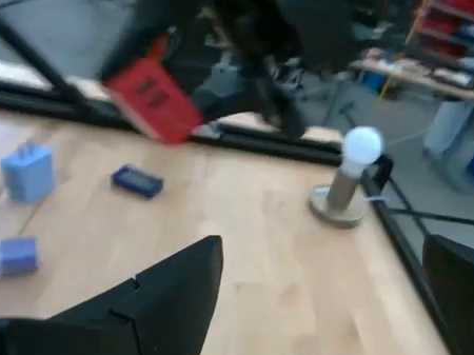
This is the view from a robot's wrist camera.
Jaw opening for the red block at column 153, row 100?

1.3 inches

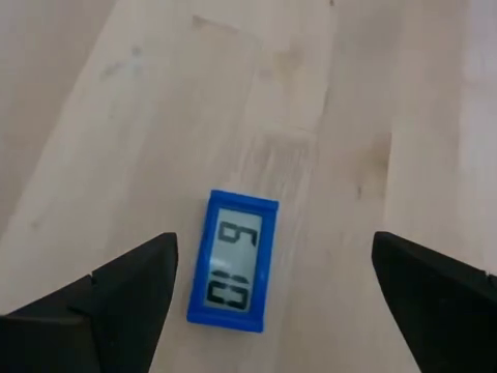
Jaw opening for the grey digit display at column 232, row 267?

0.9 inches

